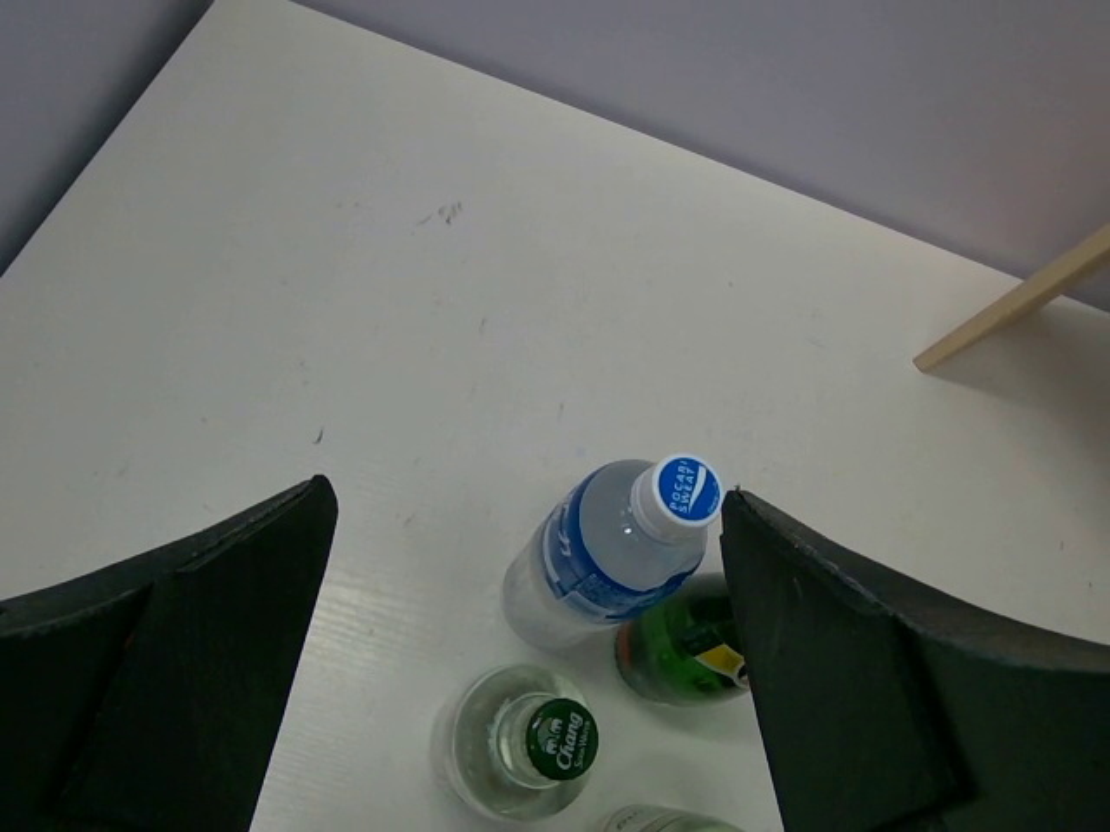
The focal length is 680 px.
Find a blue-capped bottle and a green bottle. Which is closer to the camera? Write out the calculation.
Blue-capped bottle: at (626, 536), depth ≈ 27.1 cm
Green bottle: at (680, 657), depth ≈ 34.3 cm
Comparison: 27.1 < 34.3
Answer: blue-capped bottle
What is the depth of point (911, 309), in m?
0.634
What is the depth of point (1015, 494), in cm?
56.9
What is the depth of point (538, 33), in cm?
58.6
